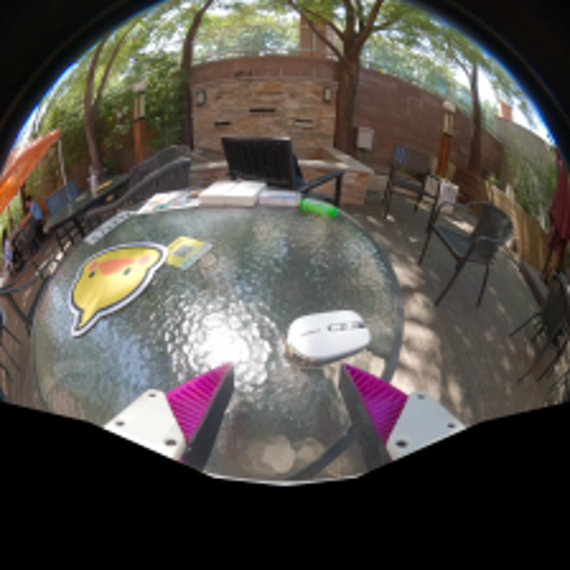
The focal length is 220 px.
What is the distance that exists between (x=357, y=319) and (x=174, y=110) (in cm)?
412.3

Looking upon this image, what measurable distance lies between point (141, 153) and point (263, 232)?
3486 millimetres

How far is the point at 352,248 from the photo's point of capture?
1.307 feet

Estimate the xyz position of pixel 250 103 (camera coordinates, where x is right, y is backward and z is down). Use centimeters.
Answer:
(-60.7, -287.1, -317.1)

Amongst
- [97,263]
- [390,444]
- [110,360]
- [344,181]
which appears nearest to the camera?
[390,444]

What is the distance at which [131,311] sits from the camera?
263mm

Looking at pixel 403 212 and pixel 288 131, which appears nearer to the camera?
pixel 403 212

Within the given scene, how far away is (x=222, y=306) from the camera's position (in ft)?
0.925

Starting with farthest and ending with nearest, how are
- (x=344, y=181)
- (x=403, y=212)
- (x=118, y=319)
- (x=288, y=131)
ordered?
1. (x=288, y=131)
2. (x=403, y=212)
3. (x=344, y=181)
4. (x=118, y=319)

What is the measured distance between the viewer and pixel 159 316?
261 mm

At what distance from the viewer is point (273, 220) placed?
467 mm

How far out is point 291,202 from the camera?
52.3 cm

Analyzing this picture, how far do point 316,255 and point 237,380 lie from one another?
244 mm

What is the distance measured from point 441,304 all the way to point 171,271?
1643 mm

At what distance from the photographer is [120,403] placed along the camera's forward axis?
0.164 metres

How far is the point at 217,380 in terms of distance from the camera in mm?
128

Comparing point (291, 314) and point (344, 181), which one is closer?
point (291, 314)

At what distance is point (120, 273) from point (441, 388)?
1373 mm

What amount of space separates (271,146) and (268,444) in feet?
3.382

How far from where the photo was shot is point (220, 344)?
0.239 meters

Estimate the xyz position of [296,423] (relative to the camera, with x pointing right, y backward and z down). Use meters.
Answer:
(0.010, -0.176, 0.129)

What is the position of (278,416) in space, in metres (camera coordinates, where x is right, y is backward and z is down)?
(-0.006, -0.182, 0.123)

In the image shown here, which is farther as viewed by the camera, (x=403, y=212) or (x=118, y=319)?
(x=403, y=212)
